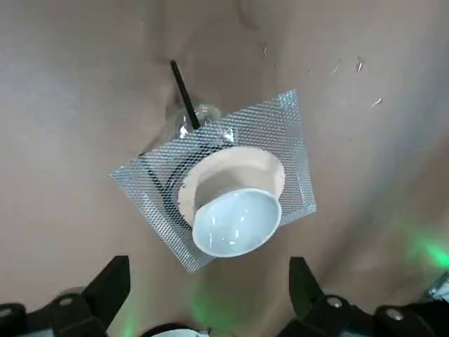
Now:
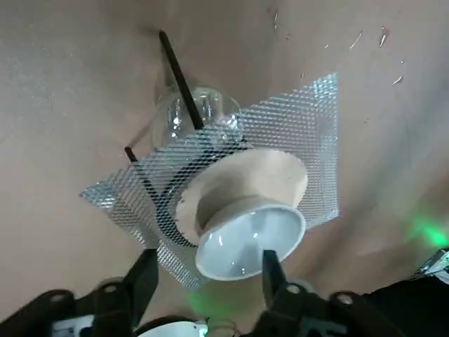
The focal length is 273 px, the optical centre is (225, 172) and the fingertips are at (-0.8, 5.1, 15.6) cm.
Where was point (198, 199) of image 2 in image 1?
[196, 185]
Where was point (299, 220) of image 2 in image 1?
[276, 205]
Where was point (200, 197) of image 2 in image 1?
[198, 184]
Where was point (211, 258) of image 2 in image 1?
[205, 234]
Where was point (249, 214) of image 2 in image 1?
[234, 196]
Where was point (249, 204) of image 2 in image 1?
[234, 188]
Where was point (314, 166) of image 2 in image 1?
[289, 165]
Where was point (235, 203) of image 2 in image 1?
[224, 188]
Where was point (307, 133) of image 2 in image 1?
[279, 135]
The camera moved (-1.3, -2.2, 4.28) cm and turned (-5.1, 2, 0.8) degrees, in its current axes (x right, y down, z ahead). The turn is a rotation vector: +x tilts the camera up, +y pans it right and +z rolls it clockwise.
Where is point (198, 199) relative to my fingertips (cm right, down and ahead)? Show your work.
Same point in image 1: (196, 185)
Lens distortion: small
Without the rotation = (196, 185) rotated by (5.1, -2, -0.8) degrees = (186, 161)
Shift in y = 161 - 199 = -38 px
Pixels from centre = 161 - 172 = -11 px
Depth = (focal length * move down - pixels from centre * move ahead) / shift = (273 * (-2.2) - (-11) * 4.28) / (-38) = (-600.6 - (-47.08)) / (-38) = -553.52 / (-38) = 14.6 cm
Right of the camera = (x - centre x) * depth / focal length = (198 - 225) * 14.6 / 273 = -1.4 cm
Down from the camera = (y - centre y) * depth / focal length = (199 - 172) * 14.6 / 273 = 1.4 cm
Offset = (right, down, depth) - fingertips = (-1.4, 1.4, 14.6) - (-0.8, 5.1, 15.6) = (-0.6, -3.7, -1.0) cm
Would closing now pinch that exact spot? no
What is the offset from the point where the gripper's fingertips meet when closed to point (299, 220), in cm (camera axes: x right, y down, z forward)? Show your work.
Same point in image 1: (276, 205)
Lens distortion: small
Without the rotation = (276, 205) rotated by (5.1, -2, -0.8) degrees = (266, 180)
Shift in y = 180 - 220 = -40 px
Pixels from centre = 180 - 172 = 8 px
Depth = (focal length * move down - pixels from centre * move ahead) / shift = (273 * (-2.2) - 8 * 4.28) / (-40) = (-600.6 - 34.24) / (-40) = -634.84 / (-40) = 15.9 cm
Right of the camera = (x - centre x) * depth / focal length = (299 - 225) * 15.9 / 273 = 4.3 cm
Down from the camera = (y - centre y) * depth / focal length = (220 - 172) * 15.9 / 273 = 2.8 cm
Offset = (right, down, depth) - fingertips = (4.3, 2.8, 15.9) - (-0.8, 5.1, 15.6) = (5.1, -2.3, 0.3) cm
Would closing now pinch that exact spot? no
